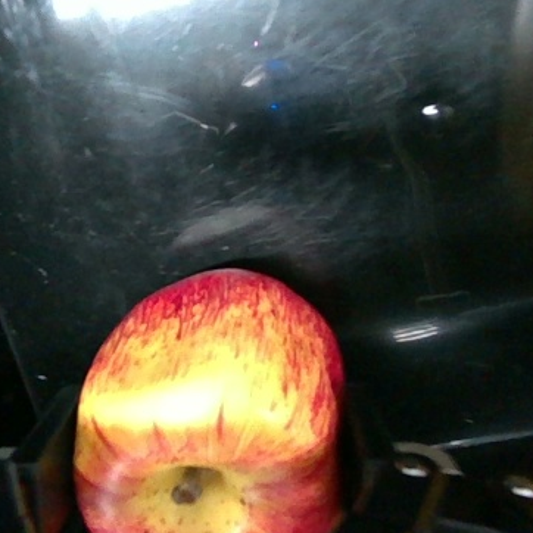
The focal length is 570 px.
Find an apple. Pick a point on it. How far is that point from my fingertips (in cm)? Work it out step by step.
Where the fingertips would meet: at (217, 409), depth ≈ 16.4 cm
Apple: at (211, 401), depth ≈ 12.2 cm
Forward = object depth - fingertip depth = 12.2 - 16.4 = -4.2 cm
Right of the fingertips ≈ 0.1 cm
Down from the fingertips ≈ -1.8 cm
Total distance = √(forward² + right² + down²) = √((-4.2)² + 0.1² + (-1.8)²) = 4.6 cm
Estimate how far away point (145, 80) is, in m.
0.165
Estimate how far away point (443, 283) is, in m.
0.175
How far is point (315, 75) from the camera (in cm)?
16.2
